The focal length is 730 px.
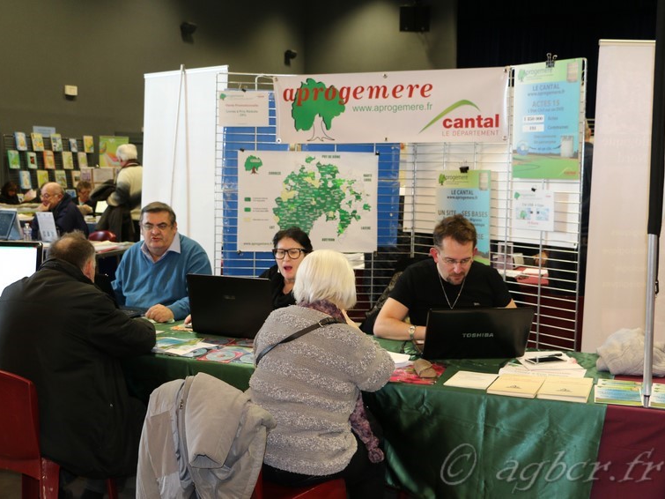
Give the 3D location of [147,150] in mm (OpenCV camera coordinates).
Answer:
(-1385, -742, 5509)

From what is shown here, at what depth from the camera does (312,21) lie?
14.2 m

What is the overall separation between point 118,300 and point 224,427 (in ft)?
7.64

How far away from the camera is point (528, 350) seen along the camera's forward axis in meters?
2.95

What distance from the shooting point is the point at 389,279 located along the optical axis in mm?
4754

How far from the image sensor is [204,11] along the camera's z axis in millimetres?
12128

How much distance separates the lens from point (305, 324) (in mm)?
2273

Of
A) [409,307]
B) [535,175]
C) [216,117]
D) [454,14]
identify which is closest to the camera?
[409,307]

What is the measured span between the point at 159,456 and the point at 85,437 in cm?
65

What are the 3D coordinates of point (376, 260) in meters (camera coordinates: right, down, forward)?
(0.28, 0.07, 4.68)

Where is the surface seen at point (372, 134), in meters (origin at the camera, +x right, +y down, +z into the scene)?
(0.24, -0.69, 4.39)

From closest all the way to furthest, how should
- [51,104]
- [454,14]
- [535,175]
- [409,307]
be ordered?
[409,307] → [535,175] → [51,104] → [454,14]

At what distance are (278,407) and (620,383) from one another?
1172mm

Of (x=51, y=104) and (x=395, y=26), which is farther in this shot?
(x=395, y=26)

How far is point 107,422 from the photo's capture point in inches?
104

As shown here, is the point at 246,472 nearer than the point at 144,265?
Yes

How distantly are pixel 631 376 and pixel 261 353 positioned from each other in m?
1.33

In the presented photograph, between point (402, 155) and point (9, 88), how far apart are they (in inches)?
249

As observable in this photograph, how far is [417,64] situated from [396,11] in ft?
3.44

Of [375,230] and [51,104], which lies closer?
[375,230]

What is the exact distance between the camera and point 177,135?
209 inches

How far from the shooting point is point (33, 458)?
2499mm

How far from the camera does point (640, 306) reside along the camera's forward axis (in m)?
3.90
